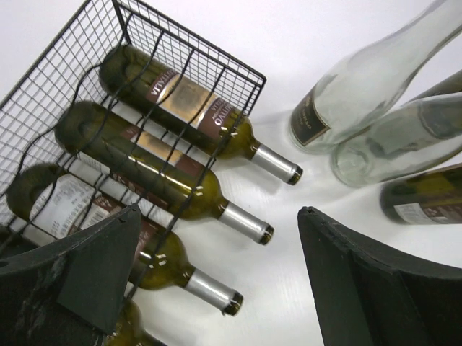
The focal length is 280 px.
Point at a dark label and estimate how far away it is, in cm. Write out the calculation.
Position in the image: (307, 125)
Endpoints: (299, 102), (314, 139)
Span in pixels = sqrt((314 - 299)**2 + (139 - 102)**2) = 40 px
Actual span ~ 5.6 cm
Distance from the camera = focal length * actual span / span in pixels = 280 * 5.6 / 40 = 39.2 cm
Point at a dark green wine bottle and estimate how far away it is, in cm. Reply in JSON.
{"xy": [108, 153], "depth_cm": 33.1}
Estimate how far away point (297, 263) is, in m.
0.415
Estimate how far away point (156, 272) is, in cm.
31.6
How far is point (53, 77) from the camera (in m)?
0.410
